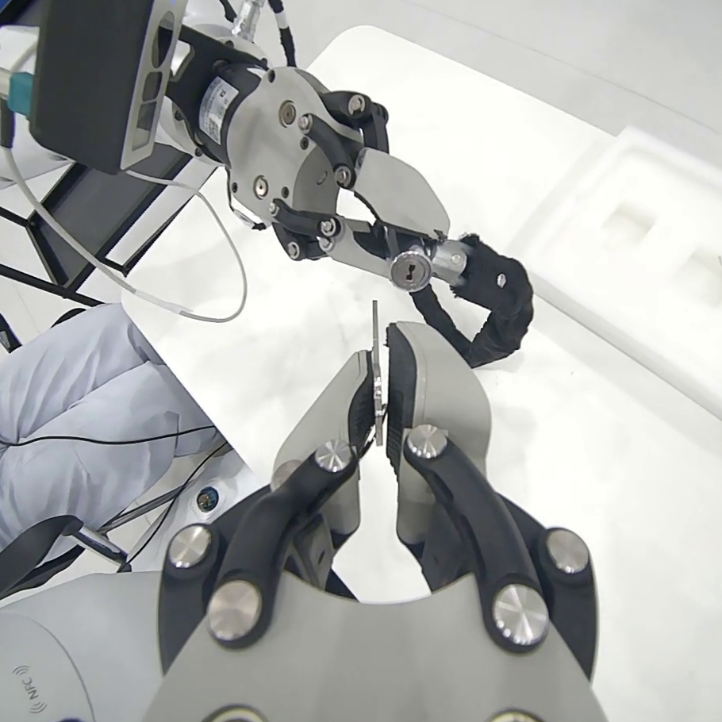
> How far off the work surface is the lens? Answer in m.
It's 0.436 meters up.
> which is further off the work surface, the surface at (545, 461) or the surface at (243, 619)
The surface at (243, 619) is higher.
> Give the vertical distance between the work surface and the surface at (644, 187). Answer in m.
Its height is 0.038 meters.
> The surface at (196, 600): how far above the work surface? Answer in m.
It's 0.375 meters up.
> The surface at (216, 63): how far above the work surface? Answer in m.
It's 0.309 meters up.
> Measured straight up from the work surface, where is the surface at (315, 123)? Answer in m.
It's 0.305 meters up.
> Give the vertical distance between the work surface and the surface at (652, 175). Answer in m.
Its height is 0.041 meters.
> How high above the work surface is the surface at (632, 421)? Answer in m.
Its height is 0.000 meters.
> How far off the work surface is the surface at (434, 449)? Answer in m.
Its height is 0.350 meters.
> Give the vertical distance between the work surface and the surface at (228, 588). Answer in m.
It's 0.378 meters up.
